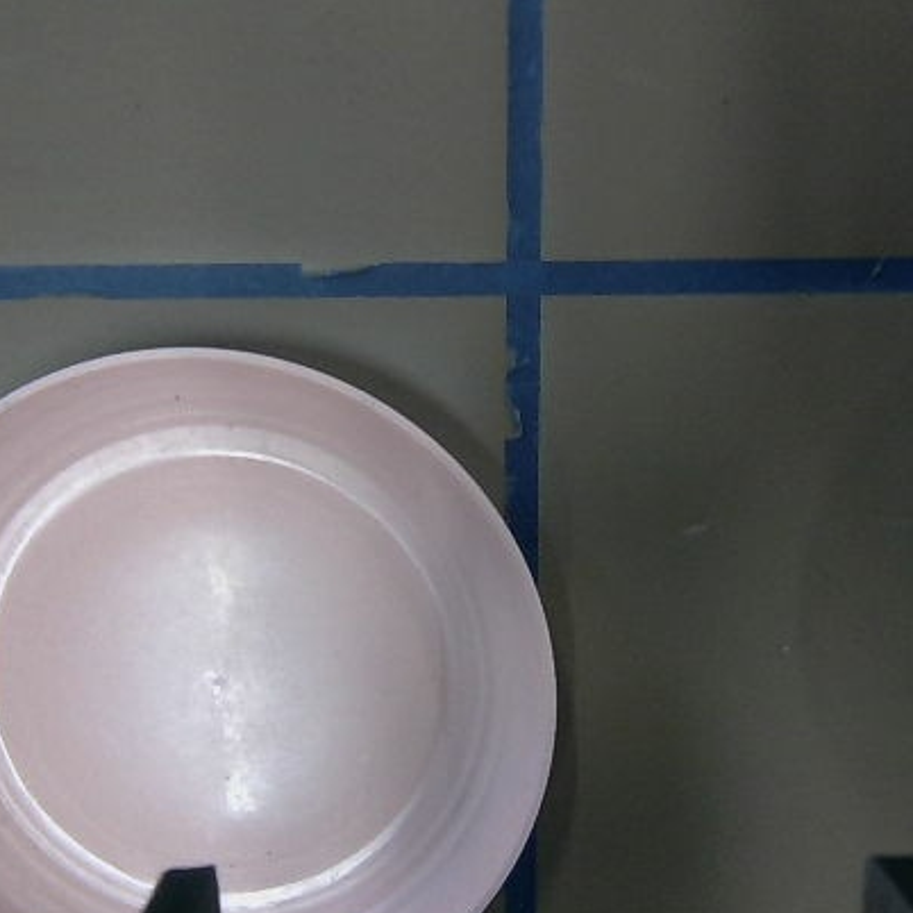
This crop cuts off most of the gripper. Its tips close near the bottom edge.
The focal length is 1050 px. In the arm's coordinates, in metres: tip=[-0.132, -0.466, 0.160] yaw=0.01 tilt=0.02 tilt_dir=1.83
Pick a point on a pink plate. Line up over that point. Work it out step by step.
Pink plate: pixel (187, 612)
Where the gripper would land: (502, 655)
Offset right in the picture ≈ -0.095 m
Offset up in the picture ≈ 0.013 m
Picture right, in the arm's axes = (cos(yaw), sin(yaw)) = (cos(0.01), sin(0.01)) = (1.000, 0.010)
Picture up, in the arm's axes = (-sin(yaw), cos(yaw)) = (-0.010, 1.000)
Move = offset right · picture right + offset up · picture up = -0.095 · (1.000, 0.010) + 0.013 · (-0.010, 1.000) = (-0.095, 0.012) m
New position = tip + move = (-0.132, -0.466) + (-0.095, 0.012) = (-0.227, -0.454) m
Distance to move = √((-0.095)² + 0.012²) = 0.096 m
Lined up before moving (within 0.02 m)? 0.096 ≥ 0.02, so no
